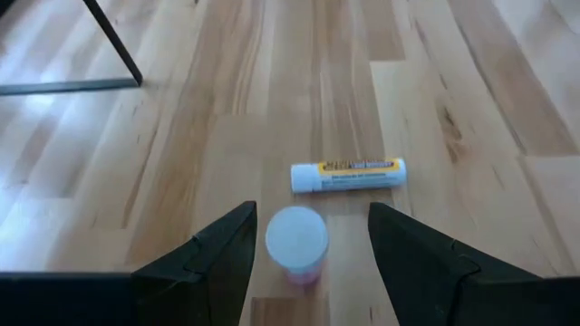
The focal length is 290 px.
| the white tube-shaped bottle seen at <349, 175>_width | 2 cm |
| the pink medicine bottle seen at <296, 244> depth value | 12 cm |
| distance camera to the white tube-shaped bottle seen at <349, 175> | 19 cm |
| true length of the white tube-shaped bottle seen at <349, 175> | 7 cm |
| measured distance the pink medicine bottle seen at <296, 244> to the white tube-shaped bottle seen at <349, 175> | 8 cm |
